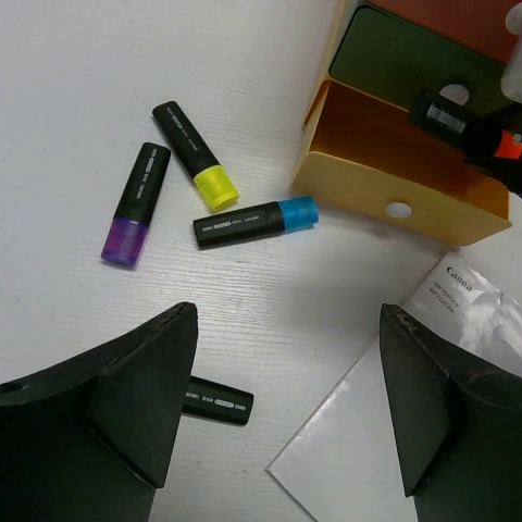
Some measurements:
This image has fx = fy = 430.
Which side would I find the yellow-capped marker located at [219, 193] on relative to my fingers, left or right?
(1) right
(2) left
2
Would the yellow-capped marker located at [219, 193] remain out ahead of the end effector after it moves 20 inches forward?
(1) No
(2) Yes
1
What's the sideways correction so the jaws line up with the blue-capped marker located at [274, 218]? Report lengths in inches.
0.7 inches left
